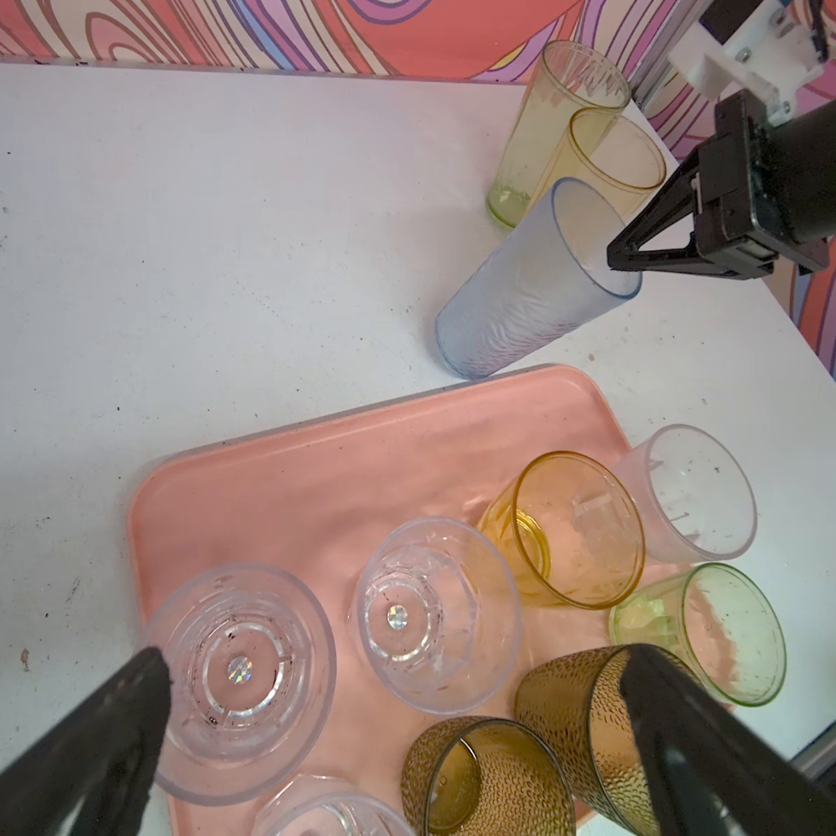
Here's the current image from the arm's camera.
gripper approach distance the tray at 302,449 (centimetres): 22.3
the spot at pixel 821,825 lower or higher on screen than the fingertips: lower
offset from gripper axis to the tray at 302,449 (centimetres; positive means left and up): 6.5, -8.6
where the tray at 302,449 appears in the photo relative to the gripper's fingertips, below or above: above
